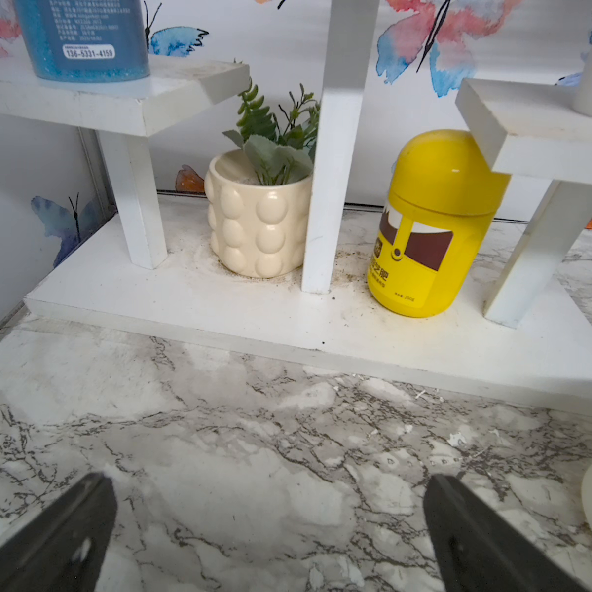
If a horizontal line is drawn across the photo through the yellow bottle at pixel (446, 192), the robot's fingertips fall below it.
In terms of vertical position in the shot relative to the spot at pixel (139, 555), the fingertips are further up.
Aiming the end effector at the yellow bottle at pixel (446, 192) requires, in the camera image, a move up.
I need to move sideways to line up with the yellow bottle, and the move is 0.111 m right.
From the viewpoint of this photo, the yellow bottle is 0.206 m away.
